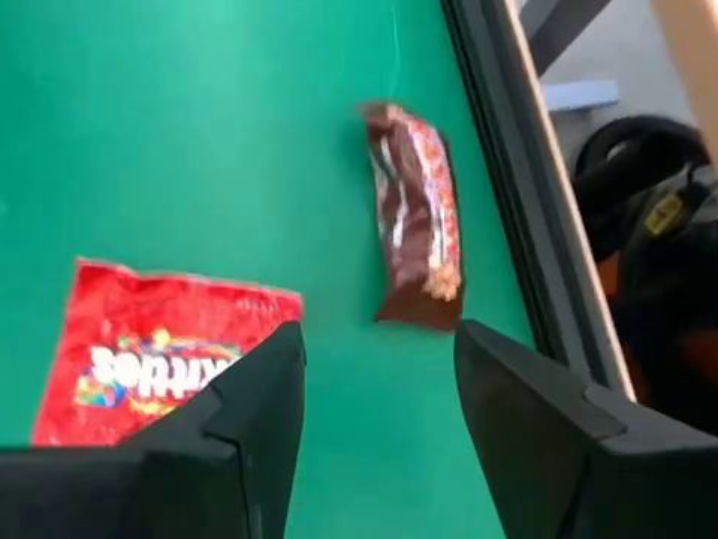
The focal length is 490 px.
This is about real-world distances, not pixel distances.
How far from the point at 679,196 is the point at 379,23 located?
666 millimetres

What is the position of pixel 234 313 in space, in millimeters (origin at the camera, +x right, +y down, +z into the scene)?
(-46, 16, 176)

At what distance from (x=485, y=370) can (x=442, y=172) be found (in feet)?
0.357

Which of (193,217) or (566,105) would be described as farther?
(566,105)

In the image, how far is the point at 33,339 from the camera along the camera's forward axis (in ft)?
0.542

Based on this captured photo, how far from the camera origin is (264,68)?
0.204 m

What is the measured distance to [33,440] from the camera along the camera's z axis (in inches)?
6.24

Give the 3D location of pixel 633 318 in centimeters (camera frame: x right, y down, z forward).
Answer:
(30.7, 5.4, 56.1)

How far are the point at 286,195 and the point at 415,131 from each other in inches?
2.20

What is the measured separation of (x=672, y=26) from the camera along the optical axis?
245 mm

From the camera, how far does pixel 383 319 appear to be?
7.36 inches

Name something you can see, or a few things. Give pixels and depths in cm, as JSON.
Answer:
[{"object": "red packet", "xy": [159, 367], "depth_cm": 16.7}, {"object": "black frame rail", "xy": [510, 225], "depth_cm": 20.6}, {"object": "dark brown bar", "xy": [413, 217], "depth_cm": 17.5}]

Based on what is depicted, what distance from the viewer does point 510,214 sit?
0.679 ft

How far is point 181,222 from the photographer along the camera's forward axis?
0.603 feet

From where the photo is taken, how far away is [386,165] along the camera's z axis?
0.186m

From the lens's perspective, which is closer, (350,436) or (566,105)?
(350,436)

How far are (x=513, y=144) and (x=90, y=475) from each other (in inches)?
7.94

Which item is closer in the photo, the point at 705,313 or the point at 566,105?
the point at 705,313
